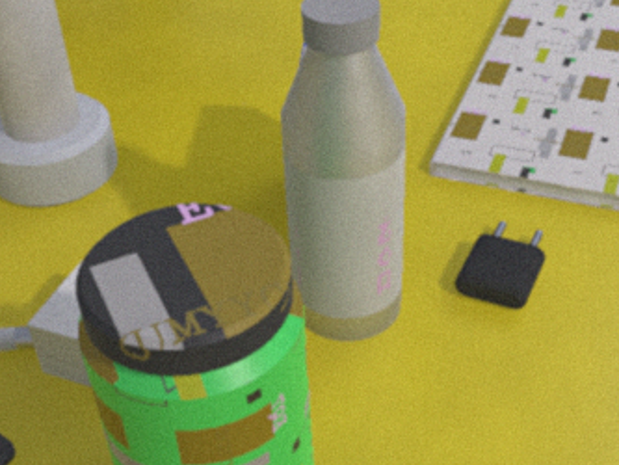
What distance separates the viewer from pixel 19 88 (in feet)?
1.695

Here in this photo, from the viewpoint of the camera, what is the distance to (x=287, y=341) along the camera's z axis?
0.975 ft

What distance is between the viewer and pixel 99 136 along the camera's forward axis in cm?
54.6

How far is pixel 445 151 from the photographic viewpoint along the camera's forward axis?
55.8 centimetres

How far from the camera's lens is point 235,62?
66.5 centimetres

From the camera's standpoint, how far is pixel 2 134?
1.791ft

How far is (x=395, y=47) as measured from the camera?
0.671 meters

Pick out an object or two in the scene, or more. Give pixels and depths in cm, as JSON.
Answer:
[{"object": "book", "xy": [614, 103], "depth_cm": 58.8}, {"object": "bottle", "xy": [344, 170], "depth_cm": 39.9}]

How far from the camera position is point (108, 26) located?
2.336ft
